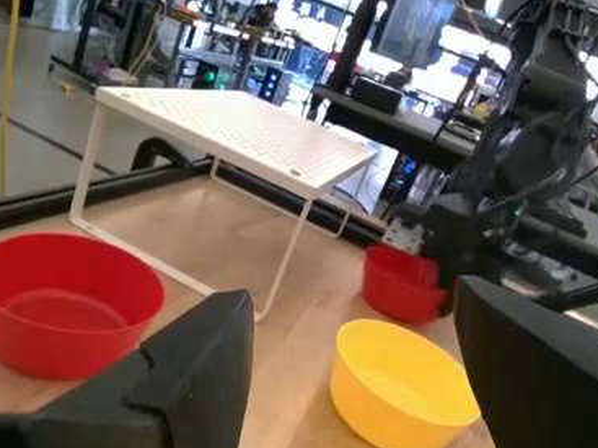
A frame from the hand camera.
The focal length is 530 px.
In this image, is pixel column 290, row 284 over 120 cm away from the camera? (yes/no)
No.
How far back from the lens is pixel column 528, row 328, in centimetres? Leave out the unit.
8.0
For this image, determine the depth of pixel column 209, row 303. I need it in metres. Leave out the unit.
0.094
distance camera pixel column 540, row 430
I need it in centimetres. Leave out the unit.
7.6
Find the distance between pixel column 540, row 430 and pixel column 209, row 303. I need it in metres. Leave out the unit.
0.056
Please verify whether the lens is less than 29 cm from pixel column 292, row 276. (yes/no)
No.
